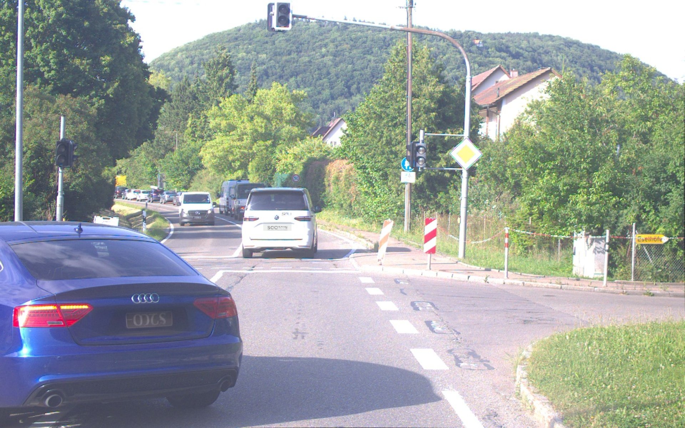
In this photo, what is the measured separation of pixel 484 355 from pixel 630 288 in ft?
42.6

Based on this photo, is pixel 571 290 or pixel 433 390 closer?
pixel 433 390

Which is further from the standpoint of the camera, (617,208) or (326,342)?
(617,208)

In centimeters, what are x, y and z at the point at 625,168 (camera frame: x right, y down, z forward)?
(632, -91, 2707)

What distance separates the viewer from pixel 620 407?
28.3 feet

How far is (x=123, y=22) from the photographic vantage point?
232 feet

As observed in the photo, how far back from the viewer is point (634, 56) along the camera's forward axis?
2768cm

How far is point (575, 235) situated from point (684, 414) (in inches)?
805

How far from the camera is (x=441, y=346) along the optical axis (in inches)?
518

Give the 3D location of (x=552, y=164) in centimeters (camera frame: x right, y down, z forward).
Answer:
(479, -102, 2760)

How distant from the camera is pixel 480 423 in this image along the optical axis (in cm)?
860

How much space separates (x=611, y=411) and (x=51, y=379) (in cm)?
378

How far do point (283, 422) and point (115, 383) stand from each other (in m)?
1.56

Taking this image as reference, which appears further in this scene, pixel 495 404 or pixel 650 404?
pixel 495 404

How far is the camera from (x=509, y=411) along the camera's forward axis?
361 inches

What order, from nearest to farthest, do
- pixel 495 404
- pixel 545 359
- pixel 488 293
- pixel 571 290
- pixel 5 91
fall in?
pixel 495 404, pixel 545 359, pixel 488 293, pixel 571 290, pixel 5 91

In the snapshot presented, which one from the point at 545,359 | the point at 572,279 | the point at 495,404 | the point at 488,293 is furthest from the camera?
the point at 572,279

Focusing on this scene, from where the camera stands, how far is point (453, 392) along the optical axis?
9965mm

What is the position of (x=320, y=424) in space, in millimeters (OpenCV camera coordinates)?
(-134, 1482, 8502)

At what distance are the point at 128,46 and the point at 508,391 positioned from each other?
206ft

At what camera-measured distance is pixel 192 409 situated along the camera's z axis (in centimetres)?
871

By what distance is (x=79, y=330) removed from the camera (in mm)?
7501

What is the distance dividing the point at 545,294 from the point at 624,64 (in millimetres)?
7754
